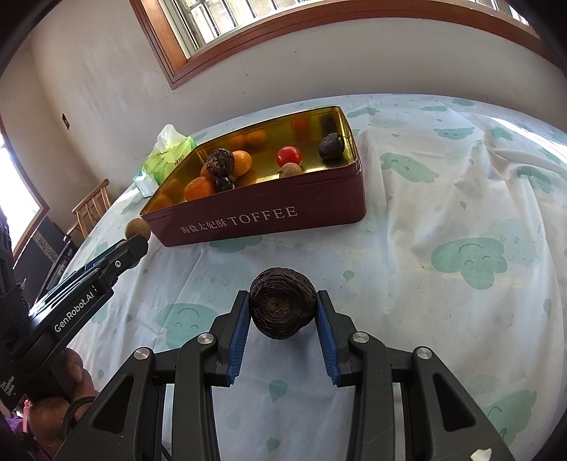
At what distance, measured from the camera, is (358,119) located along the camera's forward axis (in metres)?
0.31

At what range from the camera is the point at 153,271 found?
0.22 meters

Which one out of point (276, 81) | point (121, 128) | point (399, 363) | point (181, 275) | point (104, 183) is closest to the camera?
point (399, 363)

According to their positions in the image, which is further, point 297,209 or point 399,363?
point 297,209

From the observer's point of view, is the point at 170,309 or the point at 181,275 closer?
the point at 170,309

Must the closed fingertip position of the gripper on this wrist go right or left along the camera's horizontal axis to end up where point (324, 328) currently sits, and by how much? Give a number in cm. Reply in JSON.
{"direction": "right", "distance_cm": 1.7}

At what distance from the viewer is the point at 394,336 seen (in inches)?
3.98

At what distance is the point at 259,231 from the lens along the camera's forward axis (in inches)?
7.58

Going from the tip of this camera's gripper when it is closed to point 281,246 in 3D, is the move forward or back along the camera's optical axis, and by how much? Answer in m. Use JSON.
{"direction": "forward", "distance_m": 0.049}

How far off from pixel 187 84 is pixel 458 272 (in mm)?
993

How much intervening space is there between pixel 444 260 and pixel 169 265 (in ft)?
0.82

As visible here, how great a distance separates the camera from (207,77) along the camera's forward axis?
612 millimetres

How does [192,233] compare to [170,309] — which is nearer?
[170,309]

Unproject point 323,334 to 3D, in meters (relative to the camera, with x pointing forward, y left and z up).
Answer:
(0.090, -0.018, -0.042)

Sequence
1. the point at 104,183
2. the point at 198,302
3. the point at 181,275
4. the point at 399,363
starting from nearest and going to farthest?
the point at 399,363 → the point at 198,302 → the point at 181,275 → the point at 104,183

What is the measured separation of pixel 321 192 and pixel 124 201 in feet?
1.79

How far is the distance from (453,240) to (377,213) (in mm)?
67

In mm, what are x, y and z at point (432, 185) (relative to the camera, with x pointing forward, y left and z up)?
(166, -141, 52)

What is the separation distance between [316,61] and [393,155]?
1.646ft

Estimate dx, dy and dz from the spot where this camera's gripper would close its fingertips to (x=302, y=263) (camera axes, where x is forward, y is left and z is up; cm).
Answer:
(3.1, -1.4, 2.0)

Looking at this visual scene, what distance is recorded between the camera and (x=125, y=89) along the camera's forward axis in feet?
2.40

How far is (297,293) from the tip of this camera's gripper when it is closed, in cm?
2.4

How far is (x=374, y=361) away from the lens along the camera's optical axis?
0.200 feet

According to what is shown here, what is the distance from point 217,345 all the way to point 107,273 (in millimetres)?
95

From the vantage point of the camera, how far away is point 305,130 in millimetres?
281

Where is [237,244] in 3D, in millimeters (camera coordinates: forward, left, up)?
(198, 42, -3)

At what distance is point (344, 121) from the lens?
0.21 meters
